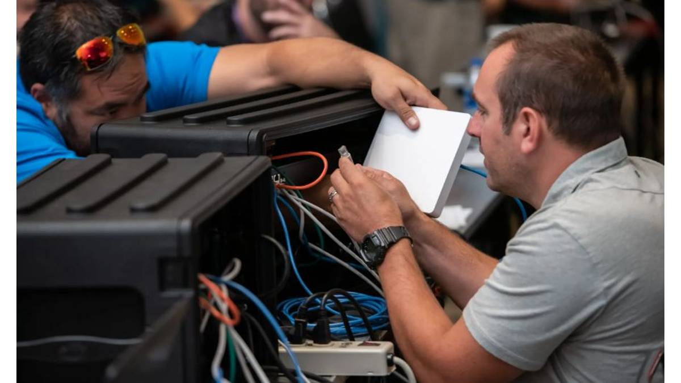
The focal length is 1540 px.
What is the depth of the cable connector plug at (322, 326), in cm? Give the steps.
Endpoints: (320, 308), (325, 344)
Physical span ≈ 4.9 cm
Apparent span = √((325 − 320)² + (344 − 308)²) = 36 px
Distance from the camera = focal length × physical span / apparent span = 1540 × 4.9 / 36 = 209.6 cm
